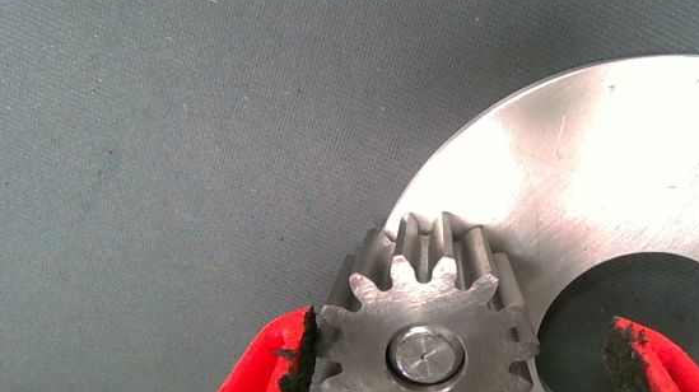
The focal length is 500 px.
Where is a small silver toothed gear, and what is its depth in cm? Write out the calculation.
Position in the image: (428, 337)
Edges: (320, 341), (528, 321)
Span in the image = √((528 - 320)² + (341 - 321)²) = 209 px
True span ≈ 3.7 cm
Depth = focal length × true span / span in the image = 500 × 3.7 / 209 = 8.9 cm
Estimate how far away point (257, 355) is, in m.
0.08
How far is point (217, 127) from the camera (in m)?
0.12
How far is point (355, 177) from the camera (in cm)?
12.0
